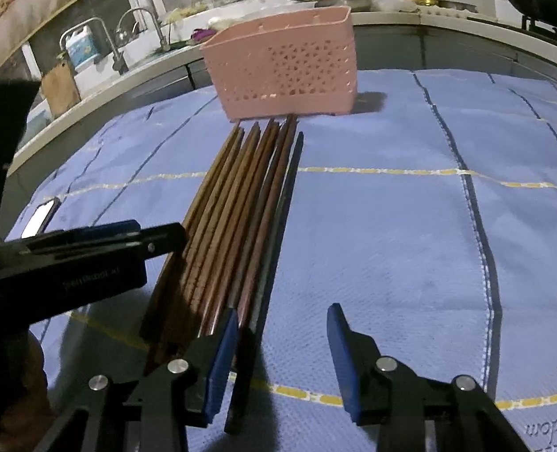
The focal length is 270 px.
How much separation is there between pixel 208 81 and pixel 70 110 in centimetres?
46.5

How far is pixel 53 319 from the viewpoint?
169 millimetres

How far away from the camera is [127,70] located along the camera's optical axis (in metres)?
0.867

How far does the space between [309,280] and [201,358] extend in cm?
7.8

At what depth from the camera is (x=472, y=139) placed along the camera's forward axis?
7.61 inches

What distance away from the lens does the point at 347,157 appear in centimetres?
21.0

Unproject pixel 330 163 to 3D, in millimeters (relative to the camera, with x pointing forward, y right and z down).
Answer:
(210, 41, -50)

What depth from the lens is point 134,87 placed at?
0.622 meters

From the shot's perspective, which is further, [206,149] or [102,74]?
[102,74]

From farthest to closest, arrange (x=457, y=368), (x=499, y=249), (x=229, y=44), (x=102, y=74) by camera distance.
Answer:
(x=102, y=74)
(x=229, y=44)
(x=499, y=249)
(x=457, y=368)

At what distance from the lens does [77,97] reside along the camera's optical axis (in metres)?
0.933

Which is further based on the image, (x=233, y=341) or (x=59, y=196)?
(x=59, y=196)

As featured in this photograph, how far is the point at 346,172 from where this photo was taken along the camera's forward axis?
197 millimetres

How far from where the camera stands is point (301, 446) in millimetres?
88

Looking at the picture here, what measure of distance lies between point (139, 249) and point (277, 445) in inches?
4.17

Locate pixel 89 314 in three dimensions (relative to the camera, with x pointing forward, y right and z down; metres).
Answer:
(0.162, -0.144, 0.064)

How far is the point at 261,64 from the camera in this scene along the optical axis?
0.819 feet

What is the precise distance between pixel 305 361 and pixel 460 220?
0.124m

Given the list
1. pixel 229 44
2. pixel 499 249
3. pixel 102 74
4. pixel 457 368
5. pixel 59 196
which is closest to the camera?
pixel 457 368

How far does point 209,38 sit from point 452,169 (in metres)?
0.762

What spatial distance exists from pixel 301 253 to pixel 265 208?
4.6 centimetres

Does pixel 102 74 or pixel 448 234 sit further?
pixel 102 74

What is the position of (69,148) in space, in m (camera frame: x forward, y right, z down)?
(0.665, -0.673, -0.267)
